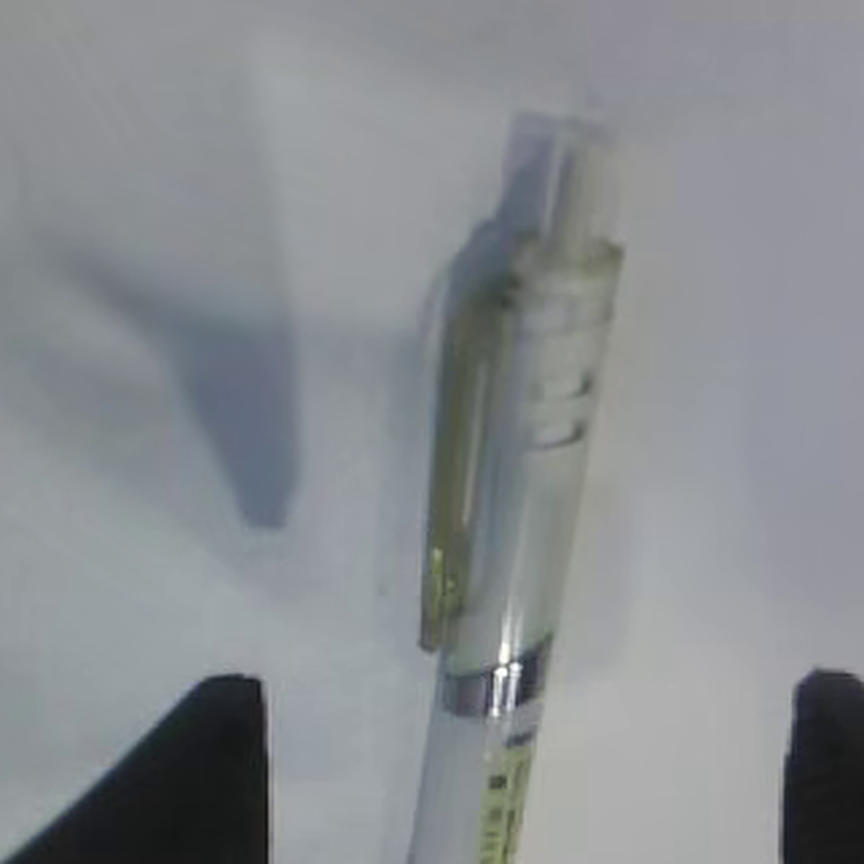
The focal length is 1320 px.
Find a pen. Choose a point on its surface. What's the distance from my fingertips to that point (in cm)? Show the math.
Where the fingertips would meet: pixel (527, 770), depth ~ 12.0 cm
Pen: pixel (521, 344), depth ~ 12.4 cm
Ahead = object depth - fingertip depth = 12.4 - 12.0 = 0.4 cm
Right of the fingertips ~ 0.0 cm
Down from the fingertips ~ -3.9 cm
Distance = sqrt(ahead**2 + right**2 + down**2) = sqrt(0.4**2 + 0.0**2 + (-3.9)**2) = 3.9 cm
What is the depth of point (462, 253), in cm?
13.0
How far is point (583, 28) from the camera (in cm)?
12.2
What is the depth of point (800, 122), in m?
0.126
